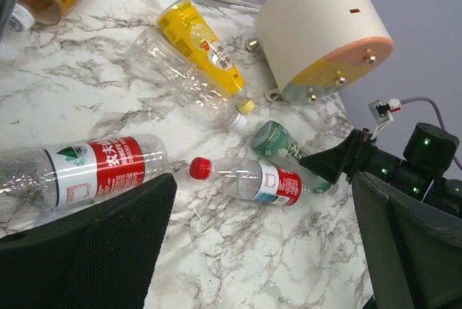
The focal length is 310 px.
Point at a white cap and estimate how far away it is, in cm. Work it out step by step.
Pixel: (22, 21)
Endpoints: (16, 31), (26, 9)
Size in pixels = √((26 − 16)² + (31 − 9)²) = 24 px
True size ≈ 2.9 cm
Depth = focal length × true size / size in pixels = 310 × 2.9 / 24 = 37.5 cm
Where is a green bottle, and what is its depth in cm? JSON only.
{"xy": [274, 143], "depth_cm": 56.7}
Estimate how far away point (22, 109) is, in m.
0.357
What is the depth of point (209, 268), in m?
0.440
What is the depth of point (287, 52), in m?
0.590
